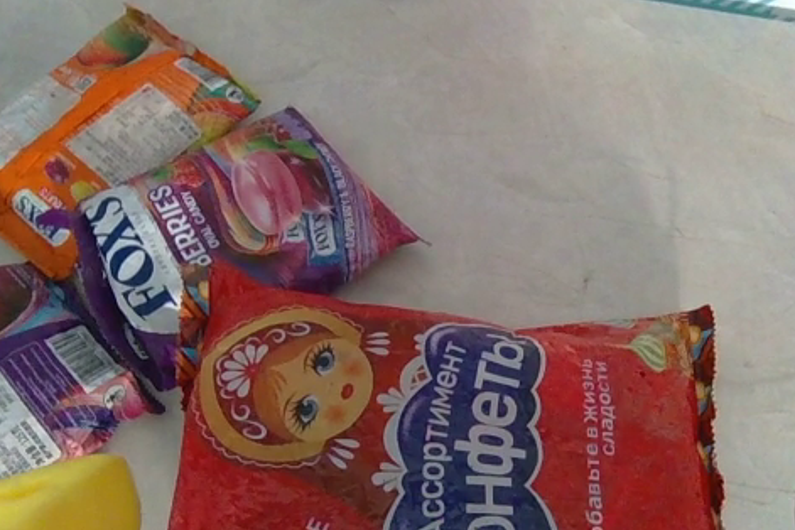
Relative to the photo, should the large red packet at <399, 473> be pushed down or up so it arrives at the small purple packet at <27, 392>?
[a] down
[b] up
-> [b]
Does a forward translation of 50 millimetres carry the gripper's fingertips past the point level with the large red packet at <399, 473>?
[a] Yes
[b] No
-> [b]
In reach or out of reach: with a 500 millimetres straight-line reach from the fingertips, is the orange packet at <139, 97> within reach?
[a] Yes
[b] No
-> [a]
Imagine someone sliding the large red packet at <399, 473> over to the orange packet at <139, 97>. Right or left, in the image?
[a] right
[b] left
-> [b]
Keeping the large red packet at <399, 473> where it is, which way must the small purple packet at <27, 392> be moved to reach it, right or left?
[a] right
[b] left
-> [a]
